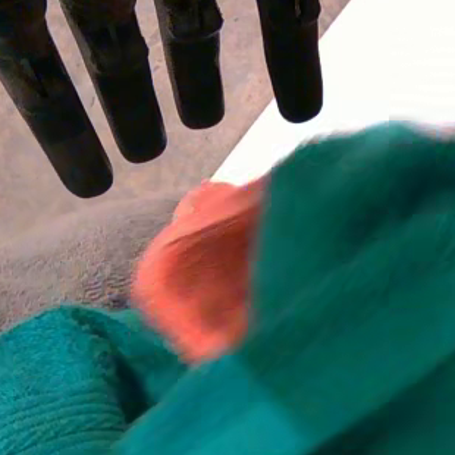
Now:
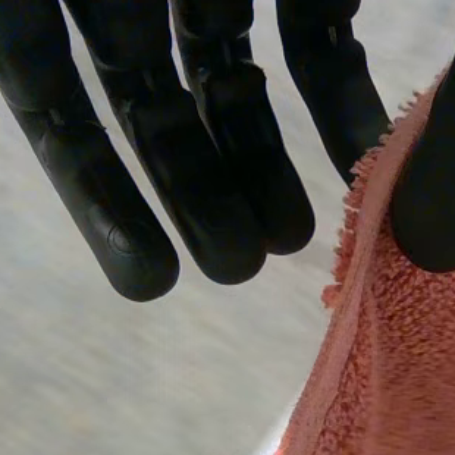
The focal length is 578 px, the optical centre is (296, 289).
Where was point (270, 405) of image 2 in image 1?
[243, 98]
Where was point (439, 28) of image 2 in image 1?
out of view
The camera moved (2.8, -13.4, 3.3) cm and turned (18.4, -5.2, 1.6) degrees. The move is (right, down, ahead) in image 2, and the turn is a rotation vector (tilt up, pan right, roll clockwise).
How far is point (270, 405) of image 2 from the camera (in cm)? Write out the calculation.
In image 1: (243, 98)
Lens distortion: small
With the camera's turn undone = (243, 98) rotated by (-18.4, 5.2, -1.6) degrees = (295, 291)
Shift in y = 291 - 405 = -114 px
Pixels from centre = 291 - 289 = 2 px
Depth = (focal length * move down - pixels from centre * move ahead) / shift = (578 * (-13.4) - 2 * 3.3) / (-114) = (-7745.2 - 6.6) / (-114) = -7751.8 / (-114) = 68.0 cm
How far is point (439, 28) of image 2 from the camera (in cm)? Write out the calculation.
In image 1: out of view, so can't triangulate
Depth by eye ~ 74.2 cm
